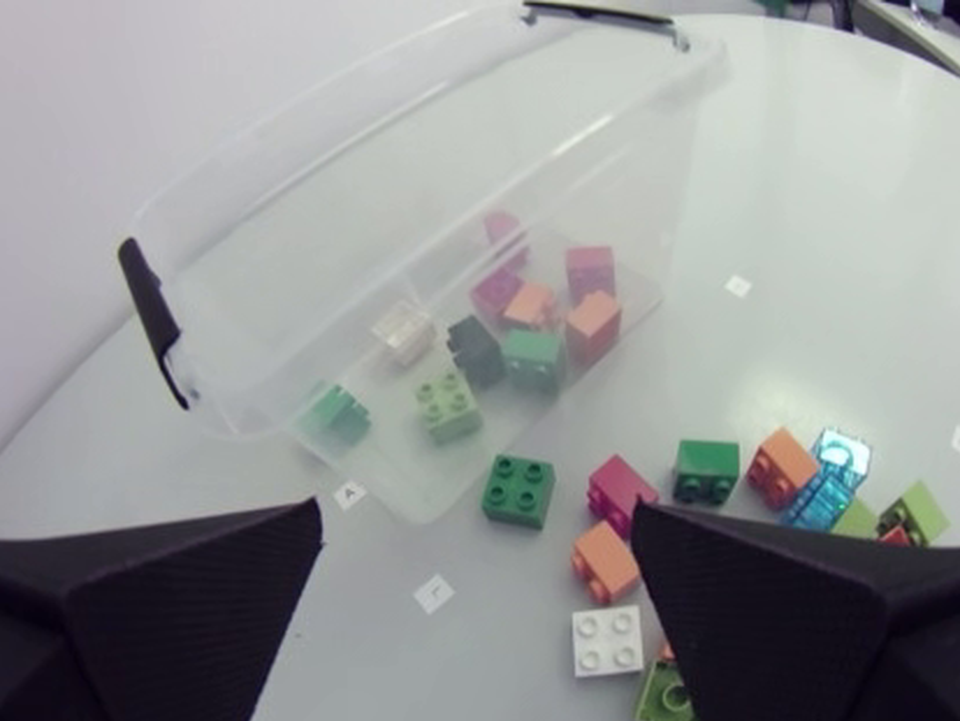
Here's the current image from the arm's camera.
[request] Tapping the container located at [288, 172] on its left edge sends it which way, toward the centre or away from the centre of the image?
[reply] toward the centre
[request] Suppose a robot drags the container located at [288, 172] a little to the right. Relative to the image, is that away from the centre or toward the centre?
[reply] toward the centre
